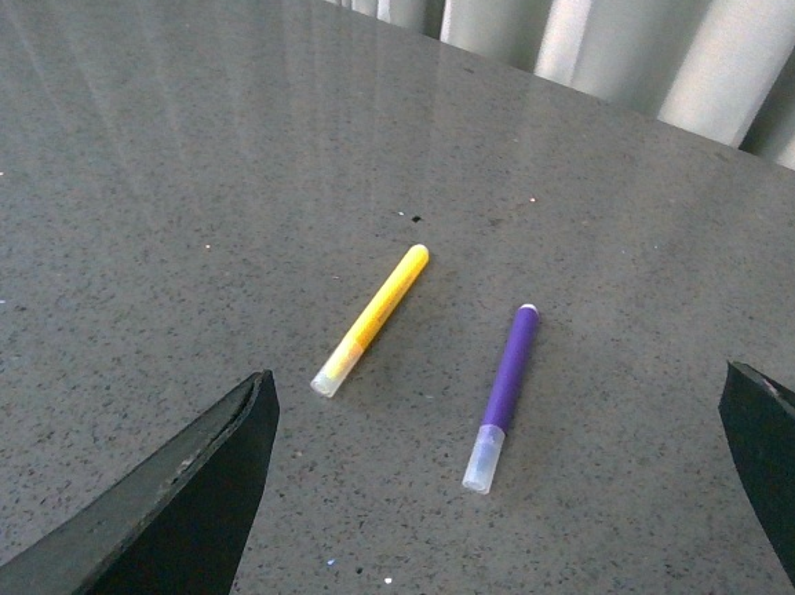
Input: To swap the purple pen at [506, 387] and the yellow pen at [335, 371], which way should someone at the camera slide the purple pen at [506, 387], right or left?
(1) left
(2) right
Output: 1
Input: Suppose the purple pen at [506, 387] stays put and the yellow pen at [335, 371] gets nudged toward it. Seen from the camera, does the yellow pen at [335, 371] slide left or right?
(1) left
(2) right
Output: 2
